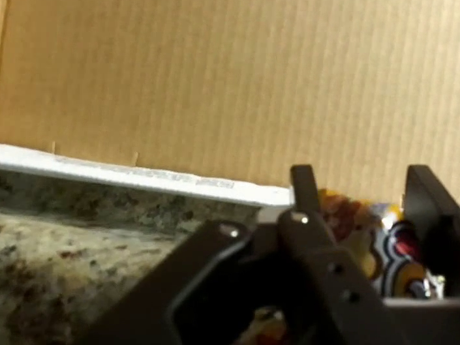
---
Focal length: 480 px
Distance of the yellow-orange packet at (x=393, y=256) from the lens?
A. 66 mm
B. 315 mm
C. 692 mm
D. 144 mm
D
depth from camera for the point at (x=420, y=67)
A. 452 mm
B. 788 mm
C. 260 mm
C
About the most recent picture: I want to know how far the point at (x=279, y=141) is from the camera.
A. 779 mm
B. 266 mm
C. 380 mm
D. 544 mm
B
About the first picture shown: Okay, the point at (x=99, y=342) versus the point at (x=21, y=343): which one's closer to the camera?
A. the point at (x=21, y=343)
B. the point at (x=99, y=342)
B
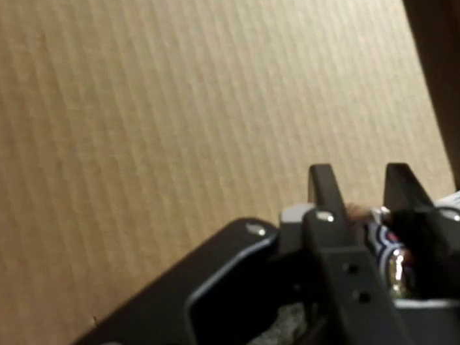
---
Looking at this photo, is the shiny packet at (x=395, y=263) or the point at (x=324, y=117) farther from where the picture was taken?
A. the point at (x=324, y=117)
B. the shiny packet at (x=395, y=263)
A
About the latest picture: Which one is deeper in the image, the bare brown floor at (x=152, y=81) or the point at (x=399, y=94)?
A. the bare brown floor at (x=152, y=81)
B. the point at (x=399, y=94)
B
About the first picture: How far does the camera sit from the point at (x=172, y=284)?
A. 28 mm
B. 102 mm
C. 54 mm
B
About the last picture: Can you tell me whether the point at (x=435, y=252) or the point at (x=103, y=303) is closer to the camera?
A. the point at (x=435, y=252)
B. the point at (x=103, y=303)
A
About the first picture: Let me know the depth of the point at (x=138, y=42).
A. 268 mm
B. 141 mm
A
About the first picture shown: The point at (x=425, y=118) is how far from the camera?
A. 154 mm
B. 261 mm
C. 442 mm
B
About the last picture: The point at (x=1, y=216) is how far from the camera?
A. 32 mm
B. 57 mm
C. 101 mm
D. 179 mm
D
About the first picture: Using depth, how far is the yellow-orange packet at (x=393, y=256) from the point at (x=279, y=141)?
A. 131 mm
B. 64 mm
A
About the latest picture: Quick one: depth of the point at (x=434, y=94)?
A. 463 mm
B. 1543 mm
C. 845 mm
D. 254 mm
D
